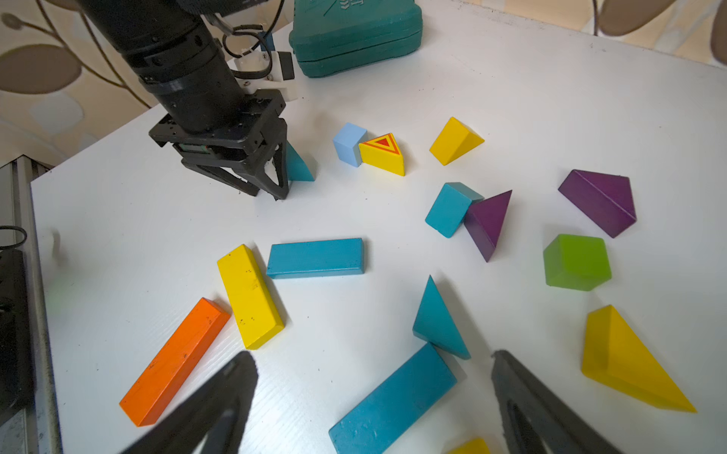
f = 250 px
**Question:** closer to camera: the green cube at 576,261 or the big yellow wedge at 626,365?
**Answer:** The big yellow wedge

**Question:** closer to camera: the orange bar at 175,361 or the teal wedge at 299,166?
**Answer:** The orange bar

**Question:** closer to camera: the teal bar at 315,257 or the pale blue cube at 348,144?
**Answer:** The teal bar

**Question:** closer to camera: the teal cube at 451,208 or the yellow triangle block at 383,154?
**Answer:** The teal cube

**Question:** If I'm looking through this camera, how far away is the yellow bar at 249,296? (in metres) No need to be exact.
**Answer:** 0.23 metres

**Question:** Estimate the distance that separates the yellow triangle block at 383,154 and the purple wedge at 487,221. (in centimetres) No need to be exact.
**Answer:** 12 centimetres

